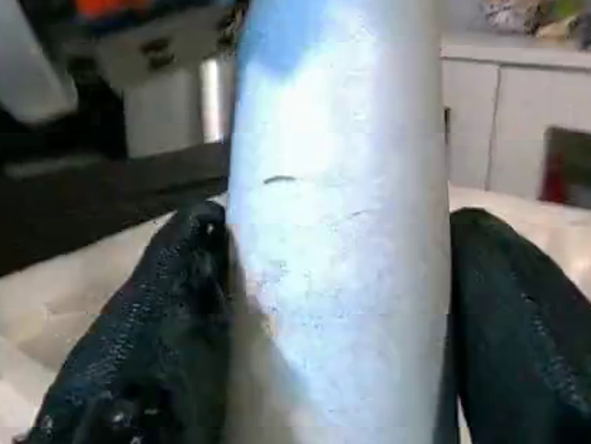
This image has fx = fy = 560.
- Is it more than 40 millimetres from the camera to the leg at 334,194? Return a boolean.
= true
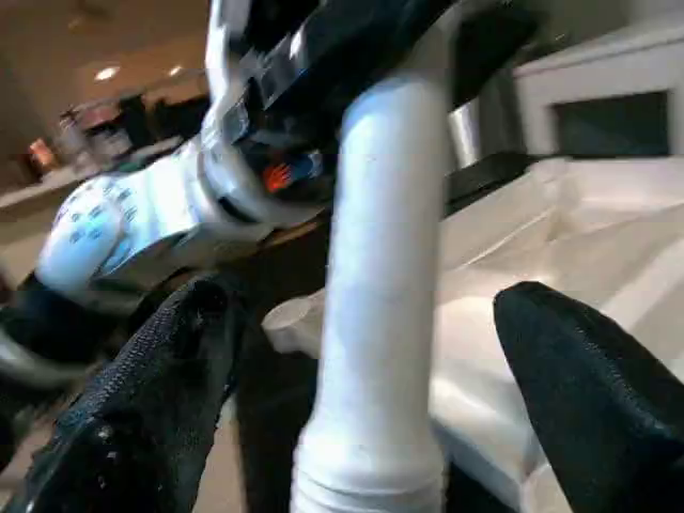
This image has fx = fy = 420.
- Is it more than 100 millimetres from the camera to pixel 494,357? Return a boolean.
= true
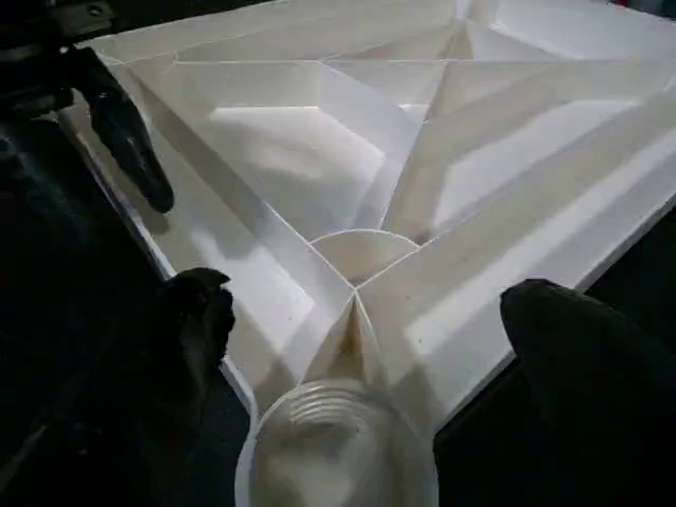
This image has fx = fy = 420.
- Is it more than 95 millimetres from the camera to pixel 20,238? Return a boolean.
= true
